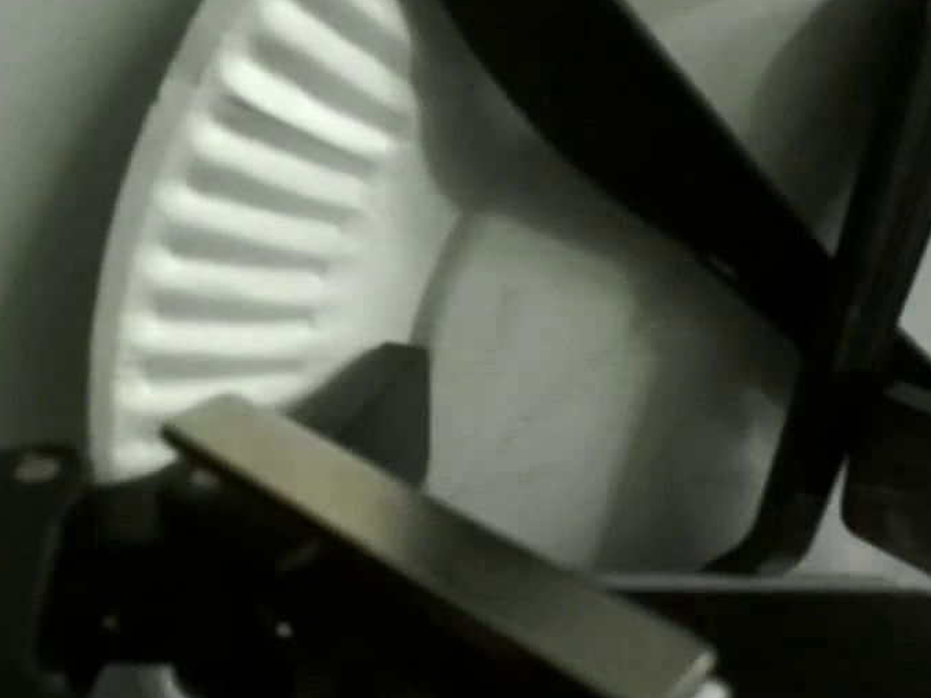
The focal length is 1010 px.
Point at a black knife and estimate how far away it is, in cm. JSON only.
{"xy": [561, 42], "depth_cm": 13.2}
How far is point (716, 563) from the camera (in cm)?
15.3
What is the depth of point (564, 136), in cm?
13.9
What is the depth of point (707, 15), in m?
0.14
